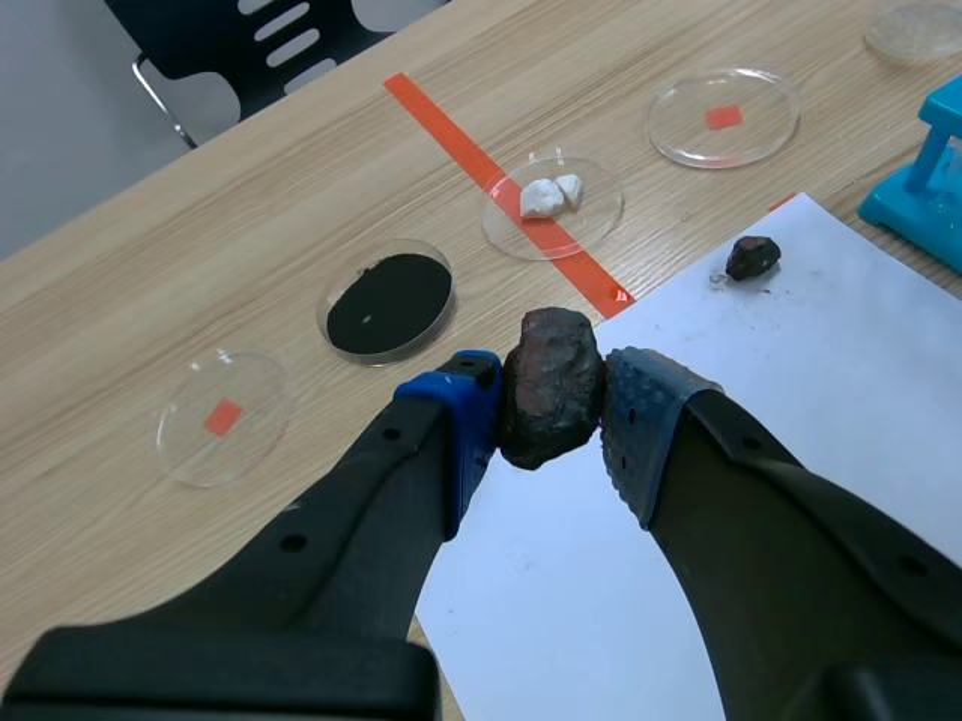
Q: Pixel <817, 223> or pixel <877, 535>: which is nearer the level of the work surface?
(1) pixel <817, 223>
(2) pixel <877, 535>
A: (1)
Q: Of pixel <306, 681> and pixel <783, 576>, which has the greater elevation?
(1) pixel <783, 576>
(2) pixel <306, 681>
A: (2)
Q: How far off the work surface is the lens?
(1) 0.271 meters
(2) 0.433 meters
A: (1)
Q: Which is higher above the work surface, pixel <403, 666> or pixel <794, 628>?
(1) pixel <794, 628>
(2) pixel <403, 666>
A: (2)
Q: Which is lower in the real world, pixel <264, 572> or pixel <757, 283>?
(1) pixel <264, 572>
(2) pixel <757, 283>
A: (2)
